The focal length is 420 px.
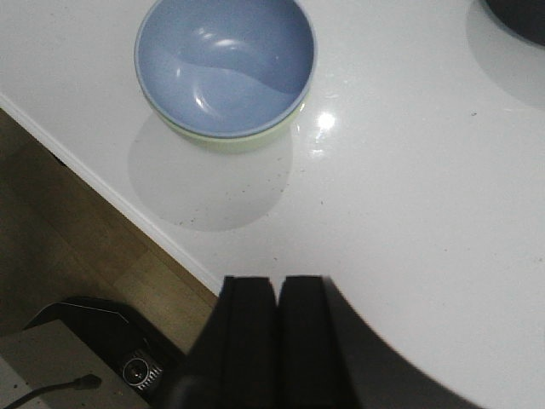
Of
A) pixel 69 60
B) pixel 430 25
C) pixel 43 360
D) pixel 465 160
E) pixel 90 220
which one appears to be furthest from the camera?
pixel 90 220

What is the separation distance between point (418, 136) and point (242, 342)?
332mm

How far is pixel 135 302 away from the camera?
109.7 centimetres

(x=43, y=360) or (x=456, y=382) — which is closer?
(x=456, y=382)

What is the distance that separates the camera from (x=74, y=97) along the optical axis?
0.379 m

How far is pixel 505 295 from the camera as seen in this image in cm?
32.3

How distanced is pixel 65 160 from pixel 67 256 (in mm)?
895

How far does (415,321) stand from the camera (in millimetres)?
313

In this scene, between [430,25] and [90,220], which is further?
[90,220]

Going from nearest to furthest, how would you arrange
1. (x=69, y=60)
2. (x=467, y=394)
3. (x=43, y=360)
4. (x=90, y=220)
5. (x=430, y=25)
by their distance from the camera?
1. (x=467, y=394)
2. (x=69, y=60)
3. (x=430, y=25)
4. (x=43, y=360)
5. (x=90, y=220)

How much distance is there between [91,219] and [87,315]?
0.311 metres

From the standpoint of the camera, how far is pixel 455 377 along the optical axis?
29.9 cm

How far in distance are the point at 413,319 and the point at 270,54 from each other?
0.795 feet

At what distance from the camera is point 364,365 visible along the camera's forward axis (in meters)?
0.076

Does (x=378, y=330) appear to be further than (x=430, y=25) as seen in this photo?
No

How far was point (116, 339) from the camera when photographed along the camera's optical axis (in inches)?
37.05

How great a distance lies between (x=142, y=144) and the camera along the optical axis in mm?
363

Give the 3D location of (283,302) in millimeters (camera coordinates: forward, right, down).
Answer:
(101, 3, 26)

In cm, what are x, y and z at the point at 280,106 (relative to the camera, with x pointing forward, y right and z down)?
(34.2, 0.9, -7.2)

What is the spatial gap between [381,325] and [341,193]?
10.8 centimetres

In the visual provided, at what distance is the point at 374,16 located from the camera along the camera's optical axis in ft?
1.405

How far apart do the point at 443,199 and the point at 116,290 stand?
0.967 m

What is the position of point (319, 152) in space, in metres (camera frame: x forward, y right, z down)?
(0.366, 0.044, -0.037)
